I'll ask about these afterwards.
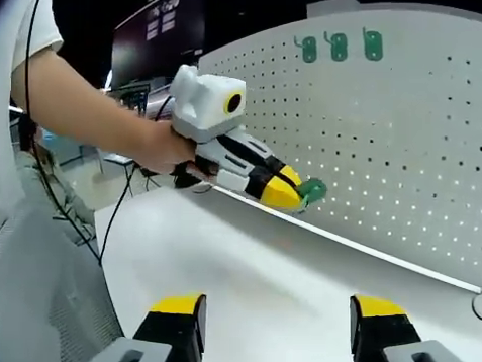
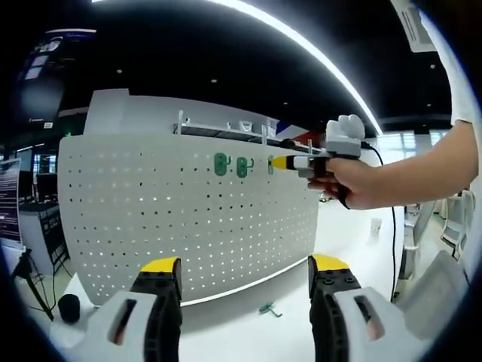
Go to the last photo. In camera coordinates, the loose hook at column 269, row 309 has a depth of 10.7 inches.
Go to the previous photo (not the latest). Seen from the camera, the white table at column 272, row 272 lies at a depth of 11.3 inches.
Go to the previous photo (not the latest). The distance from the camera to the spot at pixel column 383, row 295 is 8.1 inches.
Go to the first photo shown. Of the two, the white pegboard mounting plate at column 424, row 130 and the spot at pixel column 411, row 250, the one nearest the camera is the white pegboard mounting plate at column 424, row 130.
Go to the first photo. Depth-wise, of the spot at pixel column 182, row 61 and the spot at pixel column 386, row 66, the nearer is the spot at pixel column 386, row 66.
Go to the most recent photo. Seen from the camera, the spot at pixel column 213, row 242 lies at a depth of 12.3 inches.
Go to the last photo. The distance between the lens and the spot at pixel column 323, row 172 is 9.8 inches.
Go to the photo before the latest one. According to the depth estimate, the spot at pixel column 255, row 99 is 15.6 inches from the camera.
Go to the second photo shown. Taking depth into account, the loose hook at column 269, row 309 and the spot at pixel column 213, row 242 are 8.0 inches apart.
